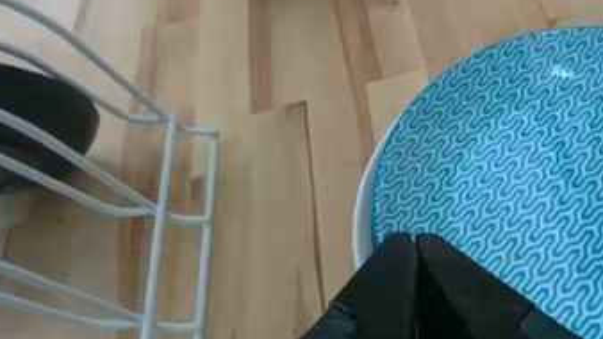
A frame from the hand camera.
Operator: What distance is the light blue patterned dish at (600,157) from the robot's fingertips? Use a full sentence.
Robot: The light blue patterned dish at (600,157) sits 23.1 centimetres from the gripper's fingertips.
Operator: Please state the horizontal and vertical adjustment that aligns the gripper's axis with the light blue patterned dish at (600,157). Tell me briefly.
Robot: You'd move 11.7 centimetres right and 5.1 centimetres down.
